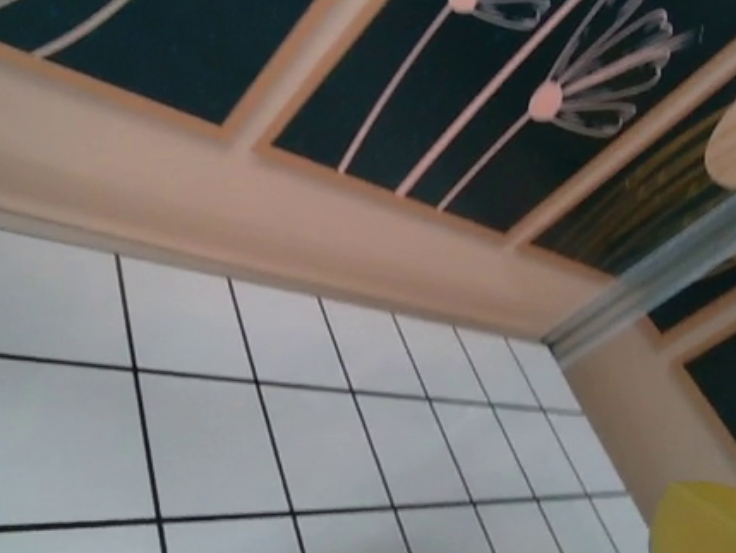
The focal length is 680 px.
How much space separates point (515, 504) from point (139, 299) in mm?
386

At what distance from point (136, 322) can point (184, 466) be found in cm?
10.8

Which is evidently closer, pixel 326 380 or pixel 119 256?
pixel 119 256

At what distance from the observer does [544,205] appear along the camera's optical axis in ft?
2.278

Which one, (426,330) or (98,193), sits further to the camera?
(426,330)

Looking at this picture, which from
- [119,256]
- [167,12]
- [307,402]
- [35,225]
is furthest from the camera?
[307,402]

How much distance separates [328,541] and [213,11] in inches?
13.75

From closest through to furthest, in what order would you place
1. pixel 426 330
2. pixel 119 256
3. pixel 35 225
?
pixel 35 225, pixel 119 256, pixel 426 330

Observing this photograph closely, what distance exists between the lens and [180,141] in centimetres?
46.9

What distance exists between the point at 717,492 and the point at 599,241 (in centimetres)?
74.2

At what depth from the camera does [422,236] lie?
66.5 centimetres

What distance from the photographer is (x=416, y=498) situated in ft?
1.784

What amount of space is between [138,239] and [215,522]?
0.223 m

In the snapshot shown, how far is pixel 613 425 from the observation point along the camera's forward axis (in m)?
0.899

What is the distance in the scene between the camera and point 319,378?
55.6 centimetres

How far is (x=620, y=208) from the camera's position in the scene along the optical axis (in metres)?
0.752

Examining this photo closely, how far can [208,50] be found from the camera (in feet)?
1.380

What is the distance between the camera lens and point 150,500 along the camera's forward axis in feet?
1.263

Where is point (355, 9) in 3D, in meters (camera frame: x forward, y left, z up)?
(0.435, 0.008, 0.172)

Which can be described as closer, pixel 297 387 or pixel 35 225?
pixel 35 225

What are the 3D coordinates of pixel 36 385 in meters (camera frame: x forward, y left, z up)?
(0.379, 0.192, -0.064)

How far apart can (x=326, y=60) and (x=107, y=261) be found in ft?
0.690

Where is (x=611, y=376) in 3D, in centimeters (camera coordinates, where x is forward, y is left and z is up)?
(91.3, -31.5, -13.0)
